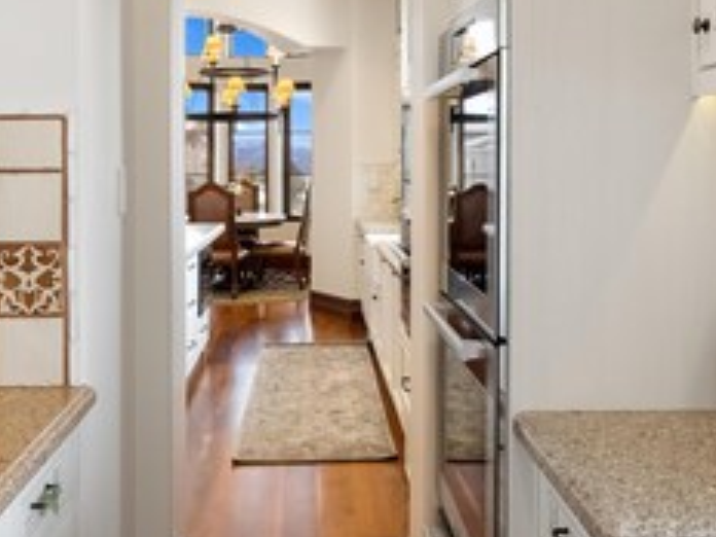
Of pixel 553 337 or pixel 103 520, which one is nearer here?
pixel 553 337

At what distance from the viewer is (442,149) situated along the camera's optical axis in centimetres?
243

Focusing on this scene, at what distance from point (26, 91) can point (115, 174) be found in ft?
1.42

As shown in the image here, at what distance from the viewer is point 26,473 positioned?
1477 millimetres

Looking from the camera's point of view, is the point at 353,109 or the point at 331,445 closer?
the point at 331,445

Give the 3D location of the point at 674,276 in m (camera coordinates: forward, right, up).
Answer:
(1.74, 0.62, -0.01)

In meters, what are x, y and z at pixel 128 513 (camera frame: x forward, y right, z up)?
(2.53, -0.66, -0.69)

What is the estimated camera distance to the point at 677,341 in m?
1.76

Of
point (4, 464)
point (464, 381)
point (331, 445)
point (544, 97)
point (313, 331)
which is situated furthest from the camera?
point (313, 331)

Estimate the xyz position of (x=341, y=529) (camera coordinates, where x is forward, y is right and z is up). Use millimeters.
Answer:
(3405, -68, -979)

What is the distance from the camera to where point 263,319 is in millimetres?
7721

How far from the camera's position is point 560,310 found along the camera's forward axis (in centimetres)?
174

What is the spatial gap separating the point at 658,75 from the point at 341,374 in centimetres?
415

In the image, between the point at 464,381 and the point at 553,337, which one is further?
the point at 464,381

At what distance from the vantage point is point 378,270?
570cm

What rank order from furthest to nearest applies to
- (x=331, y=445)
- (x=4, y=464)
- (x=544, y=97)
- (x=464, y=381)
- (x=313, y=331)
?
(x=313, y=331)
(x=331, y=445)
(x=464, y=381)
(x=544, y=97)
(x=4, y=464)

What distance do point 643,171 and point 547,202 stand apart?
202 millimetres

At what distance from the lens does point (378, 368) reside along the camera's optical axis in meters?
5.70

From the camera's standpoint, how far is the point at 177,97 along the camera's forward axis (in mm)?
2511

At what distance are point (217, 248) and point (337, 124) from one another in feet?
6.32

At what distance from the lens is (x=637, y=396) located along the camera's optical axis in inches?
69.4

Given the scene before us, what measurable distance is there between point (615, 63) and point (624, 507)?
0.86 meters

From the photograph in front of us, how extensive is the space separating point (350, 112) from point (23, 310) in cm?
609
